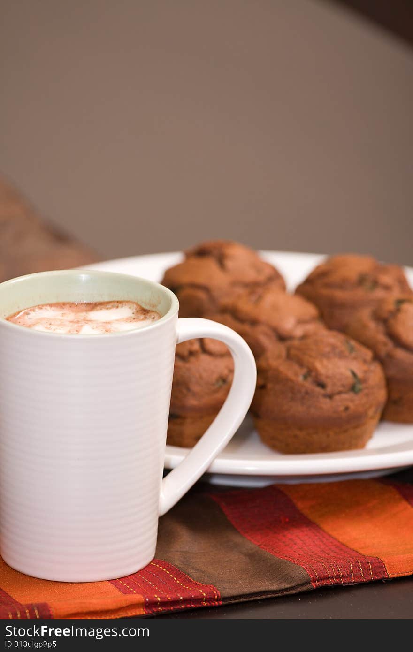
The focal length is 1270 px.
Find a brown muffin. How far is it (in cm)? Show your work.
Position in the image: (318, 395)
Edge pixels: (254, 416), (384, 374)
Span in the image = √((384 − 254)² + (416 − 374)²) = 137 px
Actual span ≈ 7.1 cm
Depth = focal length × actual span / span in the image = 1270 × 7.1 / 137 = 65.8 cm
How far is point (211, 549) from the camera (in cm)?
60.0
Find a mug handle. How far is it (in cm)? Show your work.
Position in the image: (224, 415)
Edge pixels: (161, 515), (233, 331)
Span in the image = √((233 − 161)² + (515 − 331)²) = 198 px
Actual span ≈ 9.2 cm
Depth = focal length × actual span / span in the image = 1270 × 9.2 / 198 = 59.0 cm
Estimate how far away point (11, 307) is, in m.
0.568
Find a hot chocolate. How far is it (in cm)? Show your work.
Position in the image: (85, 317)
Edge pixels: (6, 317), (159, 316)
Span in the image = √((159 − 6)² + (317 − 316)²) = 153 px
Actual span ≈ 6.9 cm
Depth = focal length × actual span / span in the image = 1270 × 6.9 / 153 = 57.3 cm
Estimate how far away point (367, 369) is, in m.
0.675
